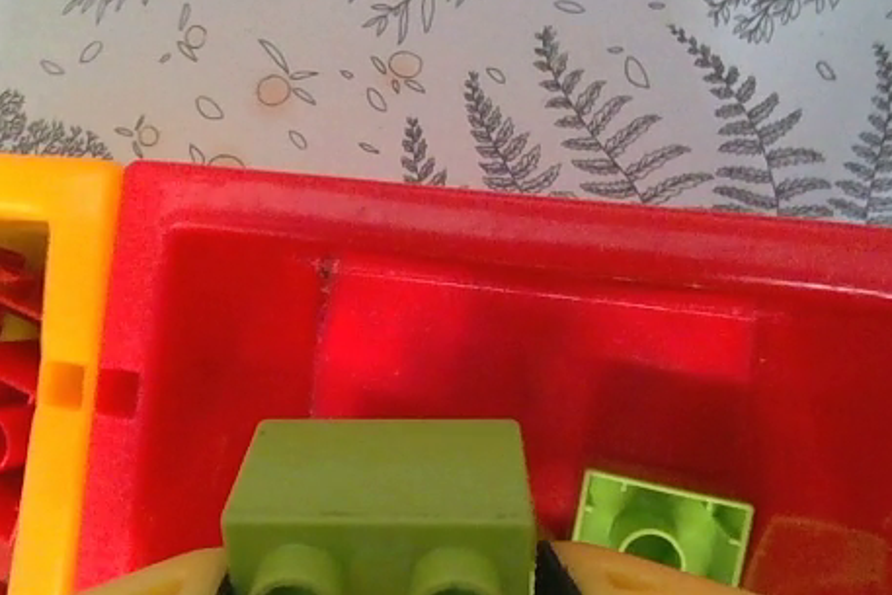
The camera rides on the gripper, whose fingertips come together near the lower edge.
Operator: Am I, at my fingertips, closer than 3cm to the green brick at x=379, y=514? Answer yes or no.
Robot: yes
